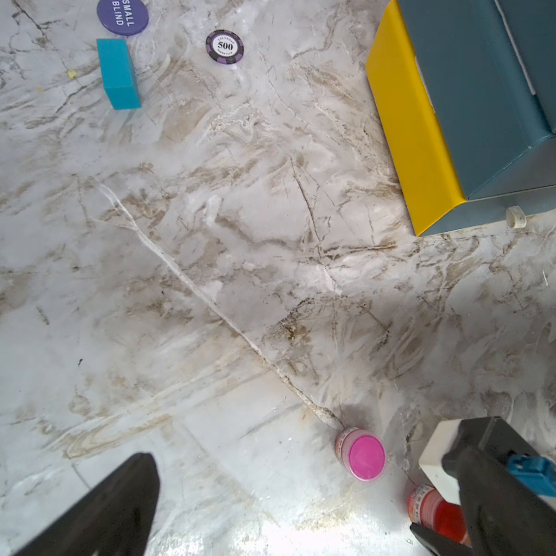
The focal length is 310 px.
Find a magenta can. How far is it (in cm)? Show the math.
Pixel: (359, 446)
Opposite edges: (346, 468), (376, 437)
Span in the image = sqrt((376 - 346)**2 + (468 - 437)**2) = 43 px
Real span ~ 3.2 cm
Distance = focal length * real span / span in the image = 310 * 3.2 / 43 = 23.1 cm
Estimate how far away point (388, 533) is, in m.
0.26
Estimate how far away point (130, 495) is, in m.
0.08
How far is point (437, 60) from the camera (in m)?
0.26
